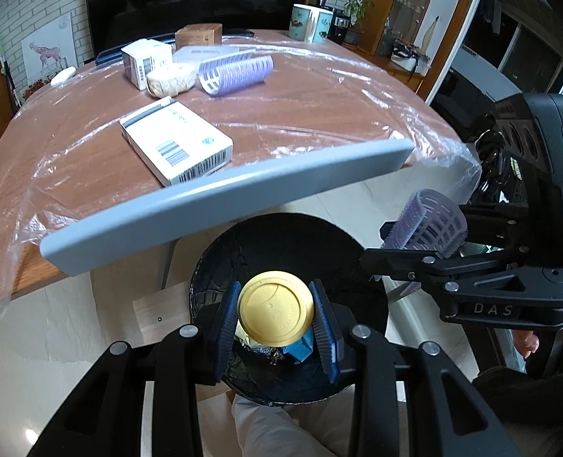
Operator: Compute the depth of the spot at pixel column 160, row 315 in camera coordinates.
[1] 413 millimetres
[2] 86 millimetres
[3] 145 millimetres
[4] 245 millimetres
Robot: [1] 413 millimetres
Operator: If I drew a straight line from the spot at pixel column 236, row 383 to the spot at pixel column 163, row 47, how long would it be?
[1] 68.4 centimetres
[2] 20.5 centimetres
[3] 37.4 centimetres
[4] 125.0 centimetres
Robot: [3] 37.4 centimetres
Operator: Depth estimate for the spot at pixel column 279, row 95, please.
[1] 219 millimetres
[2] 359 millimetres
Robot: [1] 219 millimetres
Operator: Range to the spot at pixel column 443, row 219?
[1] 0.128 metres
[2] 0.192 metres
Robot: [1] 0.128 metres
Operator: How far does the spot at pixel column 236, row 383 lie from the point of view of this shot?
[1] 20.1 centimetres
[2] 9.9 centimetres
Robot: [1] 20.1 centimetres
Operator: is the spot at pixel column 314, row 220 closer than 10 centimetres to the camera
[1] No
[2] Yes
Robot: [1] No
